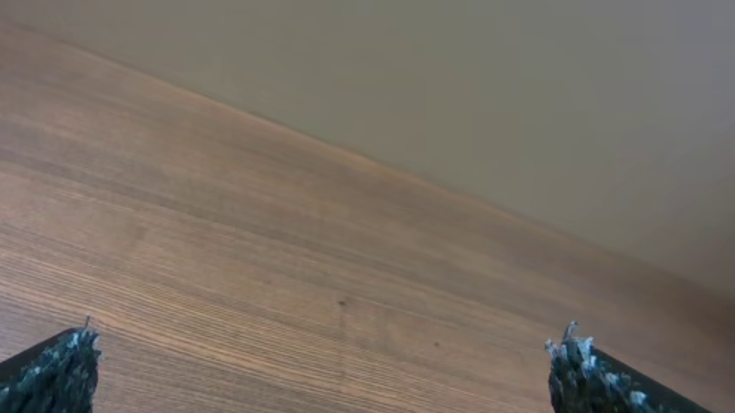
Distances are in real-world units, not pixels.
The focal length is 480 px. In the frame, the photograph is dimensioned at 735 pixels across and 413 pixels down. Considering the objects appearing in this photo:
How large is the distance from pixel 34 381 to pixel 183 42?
560mm

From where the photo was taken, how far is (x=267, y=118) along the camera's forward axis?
60.9cm

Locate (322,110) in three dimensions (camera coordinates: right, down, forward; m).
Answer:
(-0.059, -0.123, 0.613)

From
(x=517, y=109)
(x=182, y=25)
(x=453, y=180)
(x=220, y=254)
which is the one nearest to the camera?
(x=220, y=254)

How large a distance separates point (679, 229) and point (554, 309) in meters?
0.338

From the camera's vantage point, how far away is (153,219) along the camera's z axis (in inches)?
14.47

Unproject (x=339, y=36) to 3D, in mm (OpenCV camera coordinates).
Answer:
(-33, -202, 564)

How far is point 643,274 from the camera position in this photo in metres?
0.726

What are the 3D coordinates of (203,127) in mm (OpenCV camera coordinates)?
(-182, -88, 520)

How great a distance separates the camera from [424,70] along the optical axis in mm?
591

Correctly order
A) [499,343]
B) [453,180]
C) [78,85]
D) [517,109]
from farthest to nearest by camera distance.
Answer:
[453,180] > [517,109] > [78,85] > [499,343]

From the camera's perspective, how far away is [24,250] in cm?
29.0

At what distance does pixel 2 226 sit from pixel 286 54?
0.367 metres

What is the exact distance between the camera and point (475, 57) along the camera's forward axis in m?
0.585

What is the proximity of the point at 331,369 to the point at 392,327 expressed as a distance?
0.253 feet

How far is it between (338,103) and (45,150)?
0.337 m

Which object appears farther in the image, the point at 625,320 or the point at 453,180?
the point at 453,180

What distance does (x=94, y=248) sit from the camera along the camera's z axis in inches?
12.47

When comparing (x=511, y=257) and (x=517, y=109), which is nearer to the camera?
(x=511, y=257)

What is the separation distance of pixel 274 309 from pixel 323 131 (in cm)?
32.9

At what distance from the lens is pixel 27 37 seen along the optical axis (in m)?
0.513

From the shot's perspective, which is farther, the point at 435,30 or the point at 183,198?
the point at 435,30

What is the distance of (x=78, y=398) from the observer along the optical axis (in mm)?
86
